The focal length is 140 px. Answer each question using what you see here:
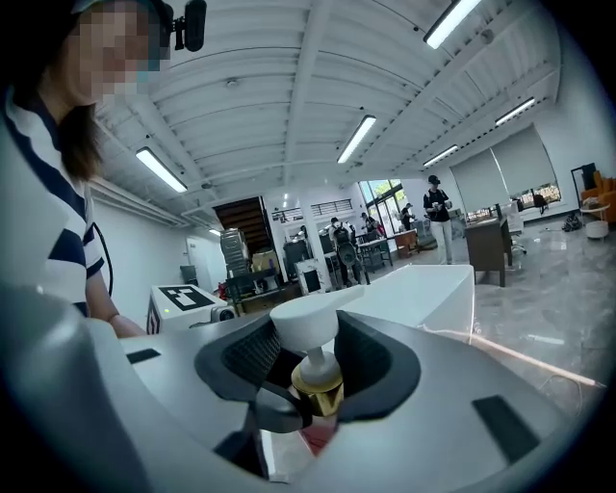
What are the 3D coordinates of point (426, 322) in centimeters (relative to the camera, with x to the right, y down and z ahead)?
(54.1, 35.9, 51.8)

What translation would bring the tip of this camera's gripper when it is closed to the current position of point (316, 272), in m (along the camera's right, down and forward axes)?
(0.140, 0.518, 2.748)

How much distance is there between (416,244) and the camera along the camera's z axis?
152.82 inches

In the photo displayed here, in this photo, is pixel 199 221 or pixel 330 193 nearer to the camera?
pixel 199 221

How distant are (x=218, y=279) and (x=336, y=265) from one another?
13.846 ft

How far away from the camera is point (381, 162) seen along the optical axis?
136.78 inches

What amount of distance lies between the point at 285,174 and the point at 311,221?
1209mm

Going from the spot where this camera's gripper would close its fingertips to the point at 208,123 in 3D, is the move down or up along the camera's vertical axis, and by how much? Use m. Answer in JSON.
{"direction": "up", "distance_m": 1.589}

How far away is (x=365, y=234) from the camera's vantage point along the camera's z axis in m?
4.216

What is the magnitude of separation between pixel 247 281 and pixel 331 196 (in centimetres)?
345.8

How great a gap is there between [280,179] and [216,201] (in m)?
1.574

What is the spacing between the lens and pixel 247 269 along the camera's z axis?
3.175 m

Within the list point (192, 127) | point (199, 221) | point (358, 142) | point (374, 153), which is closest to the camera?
point (192, 127)

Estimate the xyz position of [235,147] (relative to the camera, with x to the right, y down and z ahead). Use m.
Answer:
(-1.164, -1.516, 1.904)

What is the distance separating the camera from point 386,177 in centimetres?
397.5

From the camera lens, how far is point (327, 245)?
3548mm

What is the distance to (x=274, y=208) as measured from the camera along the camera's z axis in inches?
156.22

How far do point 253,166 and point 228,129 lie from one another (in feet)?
3.024

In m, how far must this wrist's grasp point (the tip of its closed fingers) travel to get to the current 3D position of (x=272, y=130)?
2.482

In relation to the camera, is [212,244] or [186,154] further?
[212,244]

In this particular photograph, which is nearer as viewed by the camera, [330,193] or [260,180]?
[260,180]

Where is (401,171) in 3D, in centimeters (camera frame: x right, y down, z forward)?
(307.0, -240.7, 408.9)

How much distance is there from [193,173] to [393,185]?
17.820 feet

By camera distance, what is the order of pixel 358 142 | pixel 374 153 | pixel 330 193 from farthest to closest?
pixel 330 193, pixel 374 153, pixel 358 142

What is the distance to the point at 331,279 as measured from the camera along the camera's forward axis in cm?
338.0

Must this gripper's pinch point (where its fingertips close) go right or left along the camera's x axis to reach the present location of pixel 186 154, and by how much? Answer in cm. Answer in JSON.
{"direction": "left", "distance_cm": 177.2}

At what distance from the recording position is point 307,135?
208.7 centimetres
